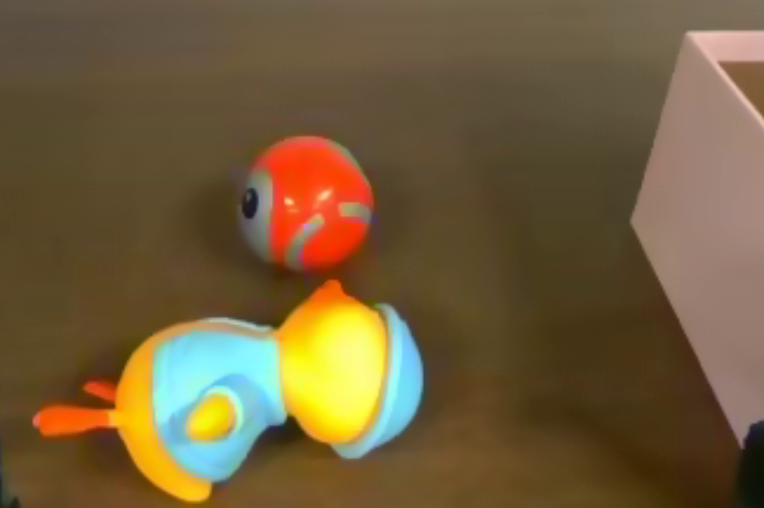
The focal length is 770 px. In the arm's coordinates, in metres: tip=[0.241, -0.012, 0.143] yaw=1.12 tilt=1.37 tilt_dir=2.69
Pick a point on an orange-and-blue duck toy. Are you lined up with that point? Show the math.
Orange-and-blue duck toy: at (255, 396)
Spot straight below the gripper: below the image
Gap right in the image ≈ -0.037 m
Gap up in the image ≈ 0.097 m
Image right, in the arm's axes = (cos(yaw), sin(yaw)) = (cos(1.12), sin(1.12)) = (0.436, 0.900)
Image up, in the arm's axes = (-sin(yaw), cos(yaw)) = (-0.900, 0.436)
Move = gap right × image right + gap up × image up = -0.037 × (0.436, 0.900) + 0.097 × (-0.900, 0.436) = (-0.103, 0.009) m
Target = tip + move = (0.241, -0.012) + (-0.103, 0.009) = (0.138, -0.003) m
Distance to move = √((-0.103)² + 0.009²) = 0.103 m
Lined up (within 0.02 m)? 0.103 ≥ 0.02, so no
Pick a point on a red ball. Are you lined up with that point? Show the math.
Red ball: at (309, 205)
Spot straight below the gripper: below the image
Gap right in the image ≈ -0.028 m
Gap up in the image ≈ 0.188 m
Image right, in the arm's axes = (cos(yaw), sin(yaw)) = (cos(1.12), sin(1.12)) = (0.436, 0.900)
Image up, in the arm's axes = (-sin(yaw), cos(yaw)) = (-0.900, 0.436)
Move = gap right × image right + gap up × image up = -0.028 × (0.436, 0.900) + 0.188 × (-0.900, 0.436) = (-0.181, 0.057) m
Target = tip + move = (0.241, -0.012) + (-0.181, 0.057) = (0.060, 0.045) m
Distance to move = √((-0.181)² + 0.057²) = 0.190 m
Lined up (within 0.02 m)? 0.190 ≥ 0.02, so no
